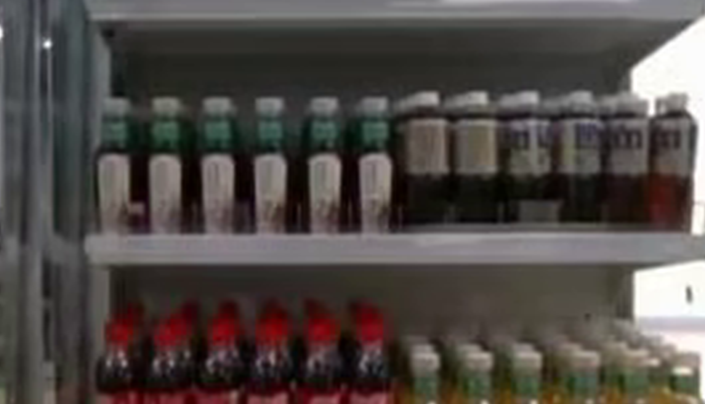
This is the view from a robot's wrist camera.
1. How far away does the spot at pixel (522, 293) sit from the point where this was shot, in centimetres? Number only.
156.8
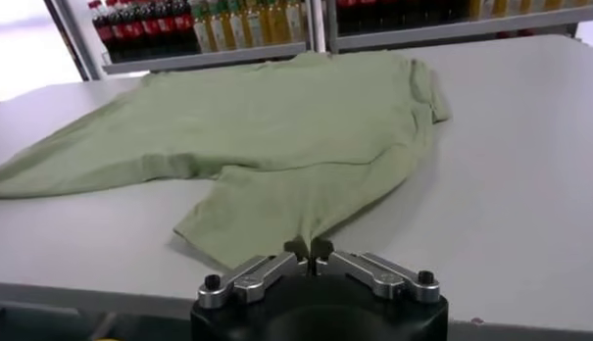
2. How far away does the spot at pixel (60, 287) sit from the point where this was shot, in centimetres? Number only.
24.6
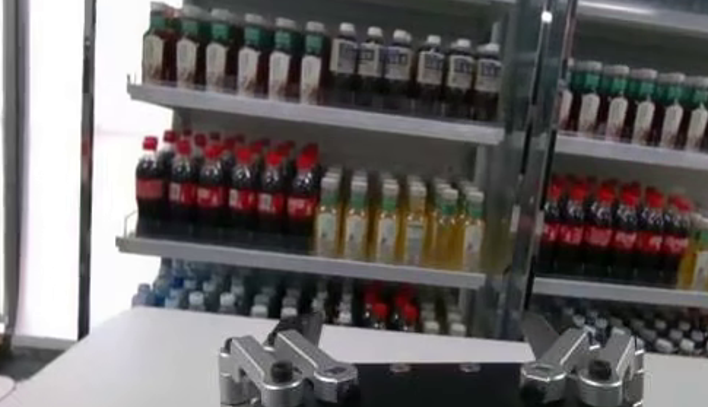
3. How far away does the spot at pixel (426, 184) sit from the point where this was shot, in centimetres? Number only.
127.9
